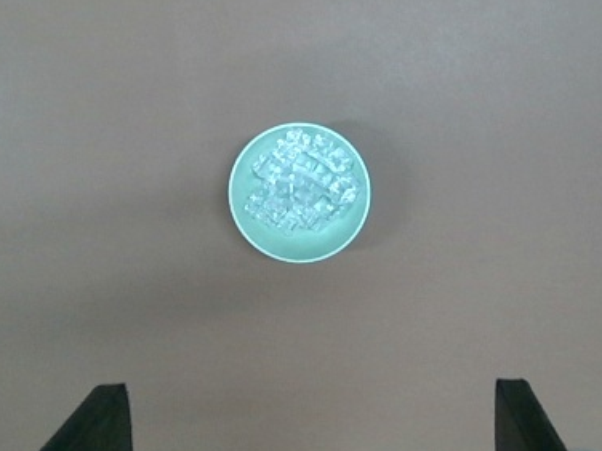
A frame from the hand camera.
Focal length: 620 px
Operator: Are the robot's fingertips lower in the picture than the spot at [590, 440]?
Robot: No.
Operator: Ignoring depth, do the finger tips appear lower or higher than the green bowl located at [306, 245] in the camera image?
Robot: Lower.
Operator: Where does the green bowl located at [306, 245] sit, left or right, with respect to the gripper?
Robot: Left.
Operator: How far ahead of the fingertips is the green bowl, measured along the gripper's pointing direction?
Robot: About 44.0 centimetres.
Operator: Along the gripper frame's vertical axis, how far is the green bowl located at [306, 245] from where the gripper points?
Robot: Down: 6.8 centimetres.
